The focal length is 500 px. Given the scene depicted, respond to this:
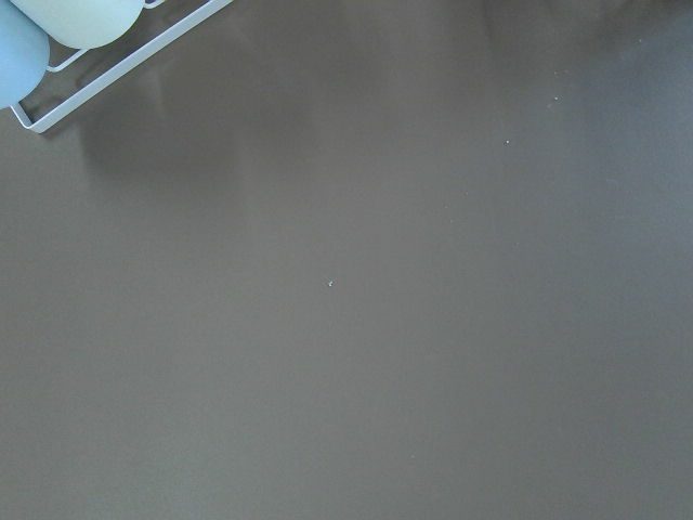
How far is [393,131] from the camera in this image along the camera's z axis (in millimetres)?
382

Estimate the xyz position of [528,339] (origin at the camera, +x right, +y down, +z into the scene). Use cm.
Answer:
(13.6, 5.7, 37.7)

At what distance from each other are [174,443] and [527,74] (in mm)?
389

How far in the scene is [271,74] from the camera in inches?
15.18

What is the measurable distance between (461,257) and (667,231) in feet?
0.505

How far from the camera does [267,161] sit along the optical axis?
0.386 metres

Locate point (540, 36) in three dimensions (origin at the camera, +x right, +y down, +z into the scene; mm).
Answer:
(146, -171, 379)

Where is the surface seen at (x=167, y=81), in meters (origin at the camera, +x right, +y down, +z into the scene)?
(-0.139, -0.140, 0.388)

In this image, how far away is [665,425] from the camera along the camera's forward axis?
1.225 ft

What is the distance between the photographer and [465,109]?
38.1 centimetres

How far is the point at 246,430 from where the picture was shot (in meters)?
0.386

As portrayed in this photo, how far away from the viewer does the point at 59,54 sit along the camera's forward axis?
0.375 metres

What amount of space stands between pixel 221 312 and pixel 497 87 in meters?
0.271

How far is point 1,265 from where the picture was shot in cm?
39.2

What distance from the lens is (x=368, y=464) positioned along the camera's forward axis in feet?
1.255

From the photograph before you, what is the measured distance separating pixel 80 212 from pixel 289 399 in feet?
0.711

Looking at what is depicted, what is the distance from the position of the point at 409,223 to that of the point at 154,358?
0.727ft

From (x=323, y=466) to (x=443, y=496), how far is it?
0.094 meters
